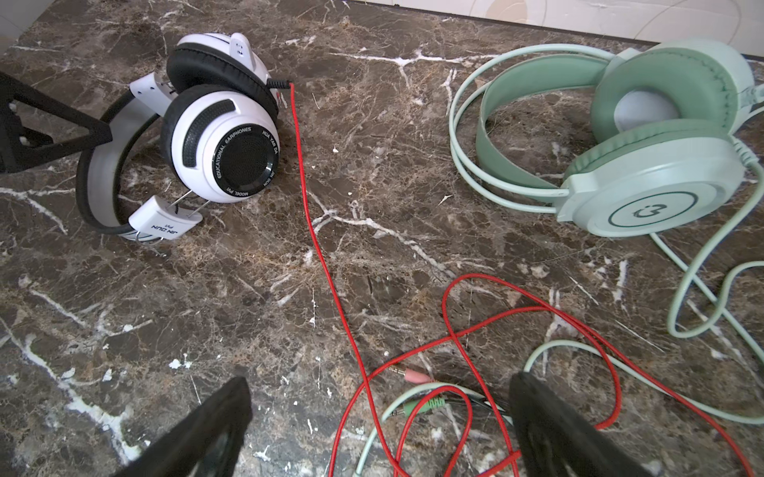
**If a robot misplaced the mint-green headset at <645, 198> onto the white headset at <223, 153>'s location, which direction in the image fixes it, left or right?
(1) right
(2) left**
1

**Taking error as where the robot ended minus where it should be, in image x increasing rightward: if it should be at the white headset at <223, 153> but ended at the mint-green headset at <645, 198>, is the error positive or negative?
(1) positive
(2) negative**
1

